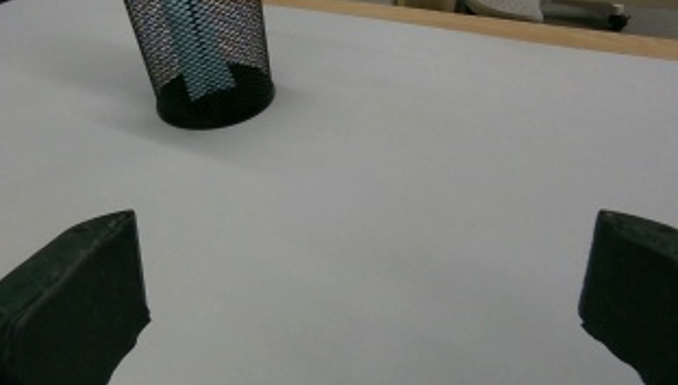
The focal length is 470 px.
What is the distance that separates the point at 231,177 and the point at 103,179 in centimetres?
7.5

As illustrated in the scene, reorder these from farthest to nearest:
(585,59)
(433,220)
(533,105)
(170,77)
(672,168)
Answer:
(585,59), (533,105), (170,77), (672,168), (433,220)

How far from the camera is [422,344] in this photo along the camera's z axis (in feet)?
0.579

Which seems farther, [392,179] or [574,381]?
[392,179]

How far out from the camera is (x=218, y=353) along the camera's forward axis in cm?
17.6

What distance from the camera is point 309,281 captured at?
0.201 metres

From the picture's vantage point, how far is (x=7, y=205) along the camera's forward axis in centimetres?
24.8

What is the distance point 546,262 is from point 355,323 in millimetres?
87

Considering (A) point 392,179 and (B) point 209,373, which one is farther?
(A) point 392,179

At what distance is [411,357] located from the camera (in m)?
0.173

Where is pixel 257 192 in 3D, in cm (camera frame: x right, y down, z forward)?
(-4.3, 0.0, 24.9)

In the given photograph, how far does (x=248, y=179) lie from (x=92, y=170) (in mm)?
97

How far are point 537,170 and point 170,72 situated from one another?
8.50 inches

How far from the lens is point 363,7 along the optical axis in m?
0.511

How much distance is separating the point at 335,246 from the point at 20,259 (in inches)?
5.85

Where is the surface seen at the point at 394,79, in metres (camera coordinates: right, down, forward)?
(0.039, -0.081, 0.342)

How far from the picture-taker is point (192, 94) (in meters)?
0.287

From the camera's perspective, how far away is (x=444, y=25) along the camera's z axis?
1.517 ft

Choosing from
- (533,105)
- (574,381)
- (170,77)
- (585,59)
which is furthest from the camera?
(585,59)

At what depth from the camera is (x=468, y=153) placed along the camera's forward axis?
268 millimetres

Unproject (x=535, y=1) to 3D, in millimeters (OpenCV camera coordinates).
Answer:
(755, -736, 1851)

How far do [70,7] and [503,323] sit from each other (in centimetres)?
55.2

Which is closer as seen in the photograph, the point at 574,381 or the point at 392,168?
the point at 574,381
